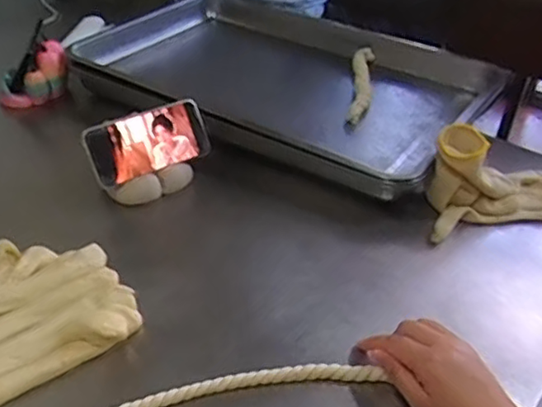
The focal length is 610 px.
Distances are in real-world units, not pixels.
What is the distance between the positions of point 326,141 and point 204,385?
45.2 cm

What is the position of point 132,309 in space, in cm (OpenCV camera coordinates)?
(-13.3, 10.1, 57.4)

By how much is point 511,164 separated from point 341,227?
0.334 m

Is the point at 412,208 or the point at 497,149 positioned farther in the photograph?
the point at 497,149

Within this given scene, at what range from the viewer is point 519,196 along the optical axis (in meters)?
0.763

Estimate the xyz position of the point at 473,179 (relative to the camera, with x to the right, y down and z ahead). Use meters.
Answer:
(0.240, -0.028, 0.727)

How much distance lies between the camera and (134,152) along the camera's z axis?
743 millimetres

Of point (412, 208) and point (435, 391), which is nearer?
point (435, 391)

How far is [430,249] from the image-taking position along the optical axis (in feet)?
2.323

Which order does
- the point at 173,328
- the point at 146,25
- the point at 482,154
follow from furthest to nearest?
the point at 146,25 > the point at 482,154 > the point at 173,328

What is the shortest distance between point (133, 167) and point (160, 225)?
0.079 m

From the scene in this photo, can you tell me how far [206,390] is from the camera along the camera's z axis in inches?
20.19

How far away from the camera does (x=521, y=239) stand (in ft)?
2.473

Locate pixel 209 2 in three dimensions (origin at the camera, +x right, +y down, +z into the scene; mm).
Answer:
(-120, -395, 1204)

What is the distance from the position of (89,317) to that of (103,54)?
63.2cm

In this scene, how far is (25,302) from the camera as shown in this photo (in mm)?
570

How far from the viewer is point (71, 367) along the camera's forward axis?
1.717 feet

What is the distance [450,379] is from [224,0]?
913 millimetres

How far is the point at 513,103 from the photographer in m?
2.005

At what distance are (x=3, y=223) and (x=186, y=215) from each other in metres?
0.373

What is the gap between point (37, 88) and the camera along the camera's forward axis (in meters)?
0.935

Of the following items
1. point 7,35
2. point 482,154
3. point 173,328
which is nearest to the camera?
point 173,328

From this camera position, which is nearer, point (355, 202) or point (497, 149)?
point (355, 202)
